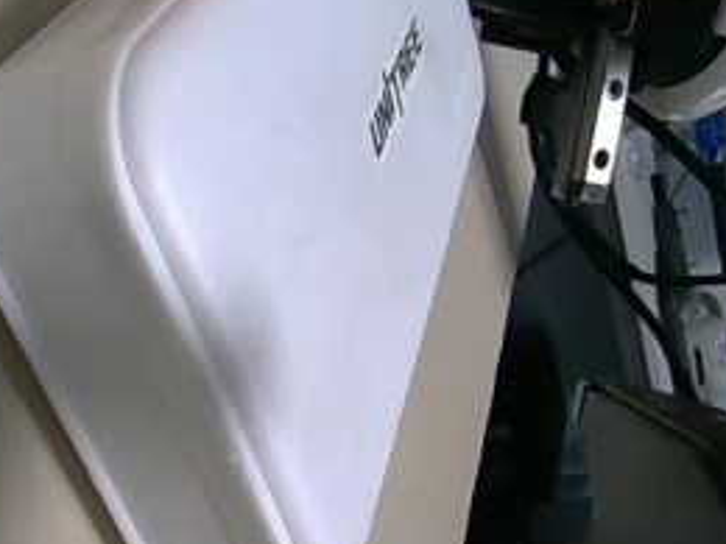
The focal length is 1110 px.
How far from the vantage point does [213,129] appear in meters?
0.152

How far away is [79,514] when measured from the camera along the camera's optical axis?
0.552 ft

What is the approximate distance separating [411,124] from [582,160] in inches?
4.77

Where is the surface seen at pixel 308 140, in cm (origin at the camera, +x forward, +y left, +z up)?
(18.8, 0.9, 2.1)

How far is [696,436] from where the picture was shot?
108 millimetres

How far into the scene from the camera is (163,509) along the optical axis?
16.4cm

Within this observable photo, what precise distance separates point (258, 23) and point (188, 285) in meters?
0.050

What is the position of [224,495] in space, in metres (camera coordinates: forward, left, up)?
(0.158, 0.020, -0.033)

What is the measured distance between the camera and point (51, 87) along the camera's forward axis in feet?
0.445

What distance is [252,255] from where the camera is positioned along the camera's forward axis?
0.159 meters

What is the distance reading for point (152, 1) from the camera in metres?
0.151

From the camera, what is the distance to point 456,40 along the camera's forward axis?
305 millimetres

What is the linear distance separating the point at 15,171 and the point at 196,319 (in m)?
0.030

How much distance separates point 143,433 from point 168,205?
37 mm

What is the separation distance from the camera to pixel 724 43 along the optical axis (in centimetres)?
35.6

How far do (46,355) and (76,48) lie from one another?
0.043 m

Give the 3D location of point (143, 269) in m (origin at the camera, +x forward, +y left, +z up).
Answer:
(0.138, 0.028, 0.000)

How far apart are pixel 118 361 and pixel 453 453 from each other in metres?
0.252
